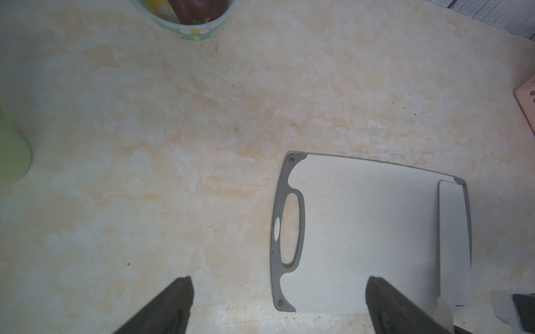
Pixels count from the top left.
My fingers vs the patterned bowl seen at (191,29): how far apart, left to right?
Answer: 3.4 in left
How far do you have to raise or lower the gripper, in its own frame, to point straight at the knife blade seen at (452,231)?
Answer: 5.2 in down
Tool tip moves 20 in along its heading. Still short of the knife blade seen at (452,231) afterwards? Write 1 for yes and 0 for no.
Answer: 0
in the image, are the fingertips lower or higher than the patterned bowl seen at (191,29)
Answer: lower
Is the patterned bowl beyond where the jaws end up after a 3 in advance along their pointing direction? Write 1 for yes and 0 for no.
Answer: 1
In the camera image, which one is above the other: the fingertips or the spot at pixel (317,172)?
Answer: the spot at pixel (317,172)
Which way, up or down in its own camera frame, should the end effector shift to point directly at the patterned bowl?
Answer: up
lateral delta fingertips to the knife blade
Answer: 11.9 in right
